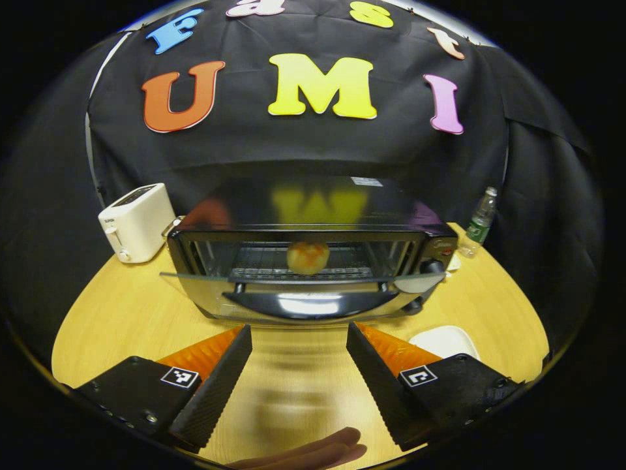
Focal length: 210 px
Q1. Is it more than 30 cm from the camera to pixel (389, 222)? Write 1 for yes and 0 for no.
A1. 0

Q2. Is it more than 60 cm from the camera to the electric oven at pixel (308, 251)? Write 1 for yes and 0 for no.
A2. 0

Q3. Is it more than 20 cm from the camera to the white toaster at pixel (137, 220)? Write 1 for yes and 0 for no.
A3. 1

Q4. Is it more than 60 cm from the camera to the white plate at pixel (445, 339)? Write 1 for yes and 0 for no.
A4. 0

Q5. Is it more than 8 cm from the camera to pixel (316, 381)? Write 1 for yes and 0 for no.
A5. 1

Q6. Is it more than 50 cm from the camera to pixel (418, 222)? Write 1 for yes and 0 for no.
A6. 0

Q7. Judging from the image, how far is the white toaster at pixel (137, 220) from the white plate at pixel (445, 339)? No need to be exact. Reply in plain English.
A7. As the crow flies, the white toaster at pixel (137, 220) to the white plate at pixel (445, 339) is 66 cm.

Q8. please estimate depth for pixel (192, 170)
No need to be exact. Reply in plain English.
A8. Seen from the camera, pixel (192, 170) lies at a depth of 57 cm.

